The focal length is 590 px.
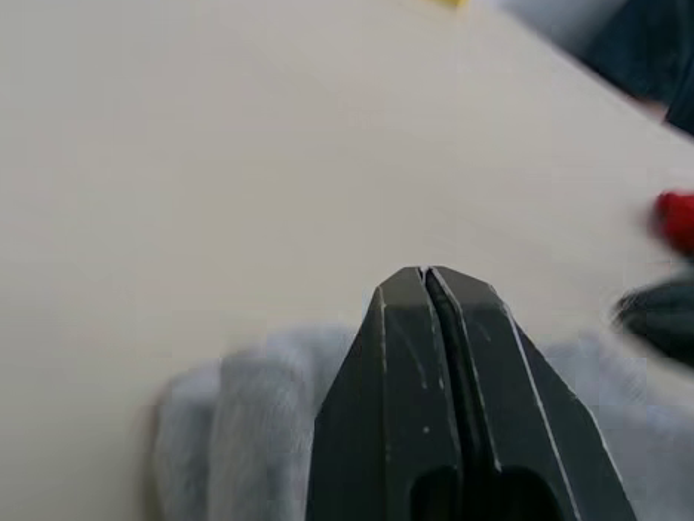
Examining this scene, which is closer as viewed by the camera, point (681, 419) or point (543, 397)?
point (543, 397)

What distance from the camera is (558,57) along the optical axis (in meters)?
0.81

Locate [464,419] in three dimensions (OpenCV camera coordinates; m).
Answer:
(0.013, 0.017, 0.063)

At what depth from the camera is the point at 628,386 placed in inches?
8.45

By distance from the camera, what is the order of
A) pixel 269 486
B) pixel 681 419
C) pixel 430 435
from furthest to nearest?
pixel 681 419 → pixel 269 486 → pixel 430 435

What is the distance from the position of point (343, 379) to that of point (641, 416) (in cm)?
17.3

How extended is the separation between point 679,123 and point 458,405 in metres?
1.05

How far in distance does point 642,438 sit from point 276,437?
13.8 centimetres

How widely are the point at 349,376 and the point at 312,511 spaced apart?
16mm

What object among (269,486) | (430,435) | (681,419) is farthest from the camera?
(681,419)

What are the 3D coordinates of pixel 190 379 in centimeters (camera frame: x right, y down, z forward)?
(-3.7, 2.8, 14.2)

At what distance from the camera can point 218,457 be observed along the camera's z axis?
12.3cm

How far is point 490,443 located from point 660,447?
169mm

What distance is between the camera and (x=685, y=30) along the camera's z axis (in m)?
0.87

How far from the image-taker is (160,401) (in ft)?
0.44

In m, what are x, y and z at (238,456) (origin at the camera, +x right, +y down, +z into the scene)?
(-0.022, 0.040, 0.122)

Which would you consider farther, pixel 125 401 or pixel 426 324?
pixel 125 401

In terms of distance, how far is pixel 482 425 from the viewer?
2.40 inches

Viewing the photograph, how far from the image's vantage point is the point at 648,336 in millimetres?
147

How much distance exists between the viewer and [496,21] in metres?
0.81

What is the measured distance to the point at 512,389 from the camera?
6.5 centimetres
